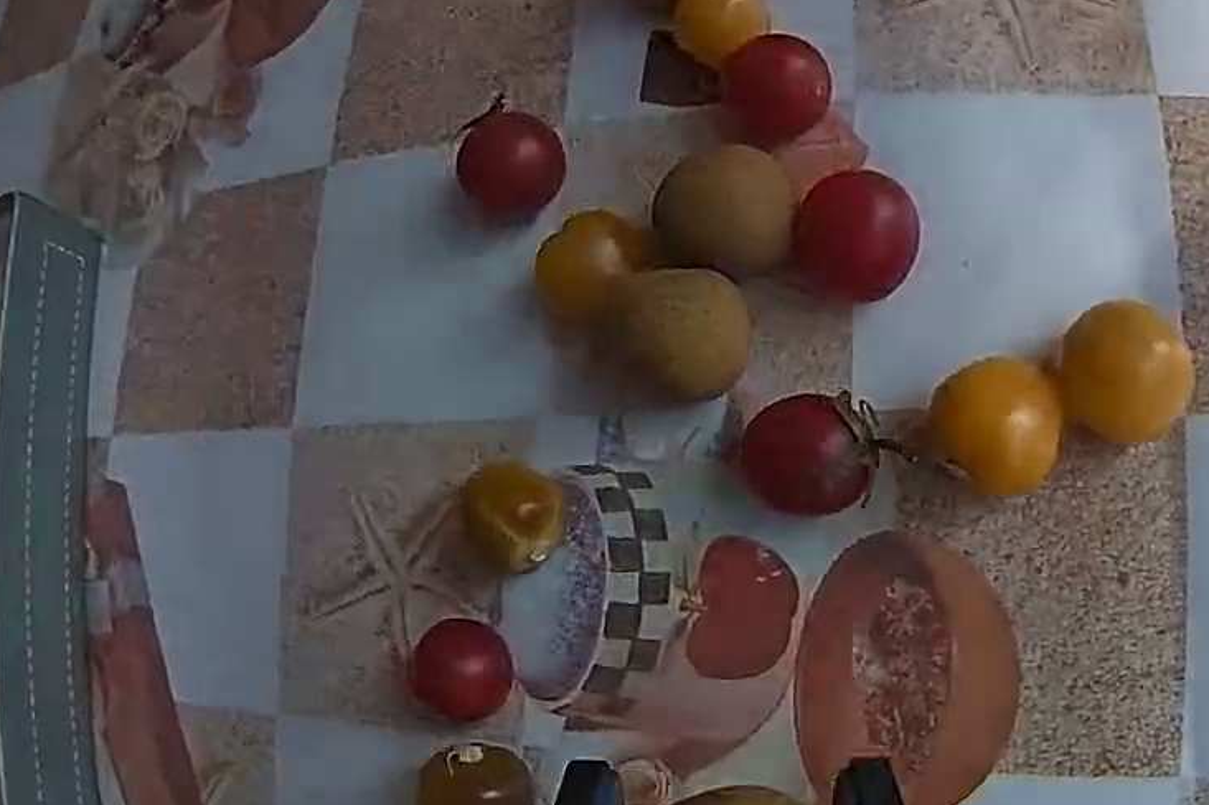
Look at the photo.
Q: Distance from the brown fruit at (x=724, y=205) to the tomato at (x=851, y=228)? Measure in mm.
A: ~23 millimetres
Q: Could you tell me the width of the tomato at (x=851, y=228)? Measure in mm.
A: ~22 millimetres
